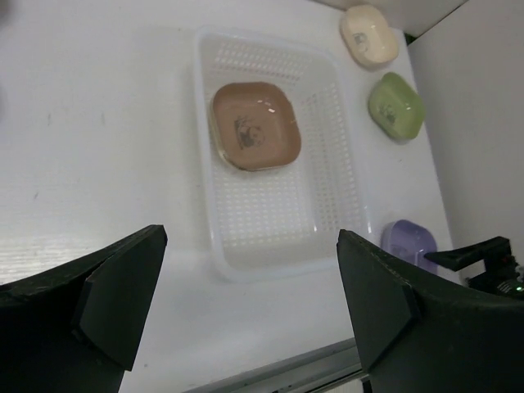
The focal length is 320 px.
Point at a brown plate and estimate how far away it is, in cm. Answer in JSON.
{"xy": [257, 135], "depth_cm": 50.8}
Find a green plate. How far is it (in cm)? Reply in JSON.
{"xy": [395, 106], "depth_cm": 73.9}
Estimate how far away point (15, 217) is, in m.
0.373
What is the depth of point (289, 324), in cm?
51.0
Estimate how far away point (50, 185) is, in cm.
39.6
